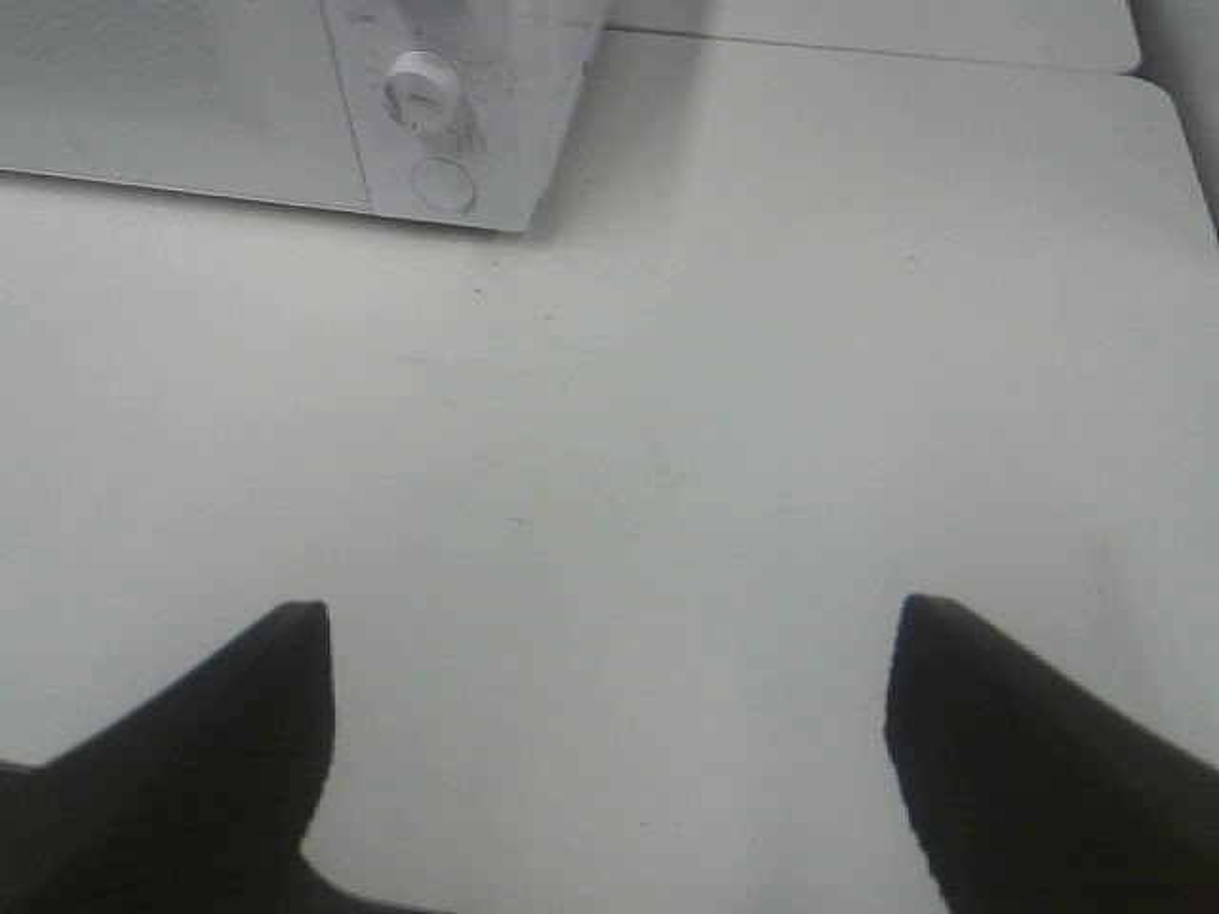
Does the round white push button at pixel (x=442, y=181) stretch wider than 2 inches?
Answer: no
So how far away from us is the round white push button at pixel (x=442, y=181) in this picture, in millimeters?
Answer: 528 millimeters
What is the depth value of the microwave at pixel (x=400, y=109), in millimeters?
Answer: 474 millimeters
